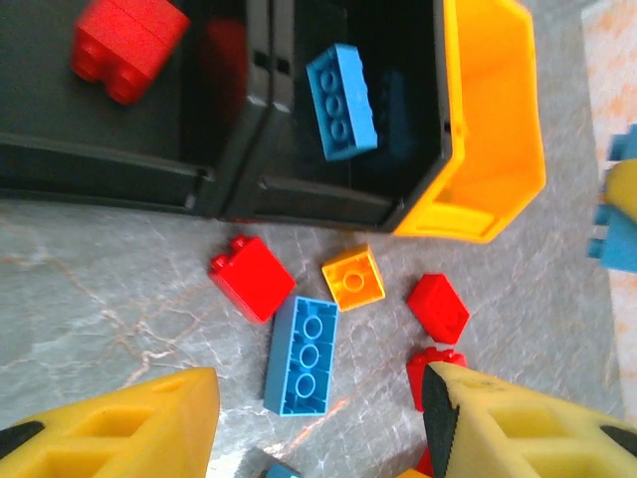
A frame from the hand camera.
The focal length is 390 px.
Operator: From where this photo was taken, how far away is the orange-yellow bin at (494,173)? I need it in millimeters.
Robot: 324 mm.
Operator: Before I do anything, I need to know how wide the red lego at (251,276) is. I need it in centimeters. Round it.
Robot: 4 cm.
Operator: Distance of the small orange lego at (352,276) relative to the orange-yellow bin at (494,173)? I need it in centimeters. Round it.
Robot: 16 cm.
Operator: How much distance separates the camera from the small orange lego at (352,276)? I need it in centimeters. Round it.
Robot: 25 cm.
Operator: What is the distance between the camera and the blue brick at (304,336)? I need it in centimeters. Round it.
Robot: 22 cm.
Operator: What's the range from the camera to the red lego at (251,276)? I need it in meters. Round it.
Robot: 0.21 m.
